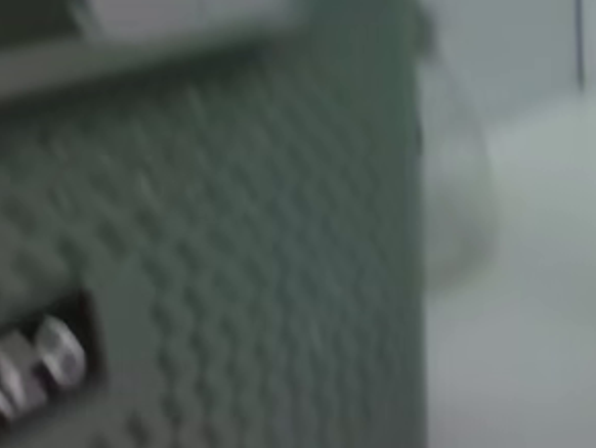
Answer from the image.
[request] How far away does the surface at column 474, row 285 sit from the point where this was shot?
[reply] 0.573 meters
[request] Out of the surface at column 128, row 434 and the surface at column 406, row 397, which is closer in?
[reply] the surface at column 128, row 434
[request] If I'm looking through this camera, how far away is the surface at column 109, row 48?
[reply] 0.240 meters
[request] Camera-to-surface at column 179, row 181 range?
[reply] 0.266 meters
[request] Please report the distance between the lens and the surface at column 281, row 389.
[reply] 0.303 meters
[request] At what distance from the camera does the surface at column 130, row 125 appear?
[reply] 0.252 meters
